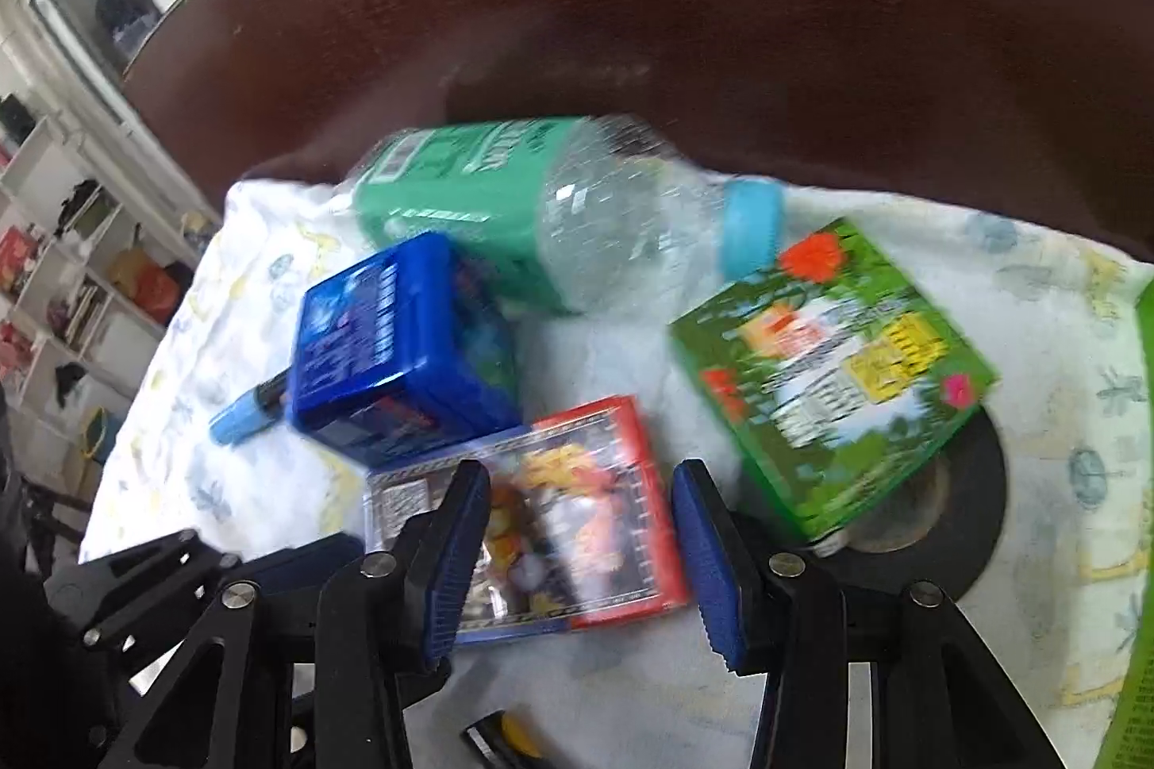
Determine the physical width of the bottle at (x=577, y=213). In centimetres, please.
5.9 centimetres.
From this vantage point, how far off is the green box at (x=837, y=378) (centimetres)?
9.2 centimetres.
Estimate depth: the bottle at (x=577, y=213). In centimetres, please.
12.3 centimetres.
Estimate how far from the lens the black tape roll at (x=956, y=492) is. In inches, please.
3.4 inches.
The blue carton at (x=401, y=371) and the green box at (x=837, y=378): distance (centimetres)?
9.6 centimetres.
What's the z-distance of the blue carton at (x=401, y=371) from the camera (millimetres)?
108 millimetres.
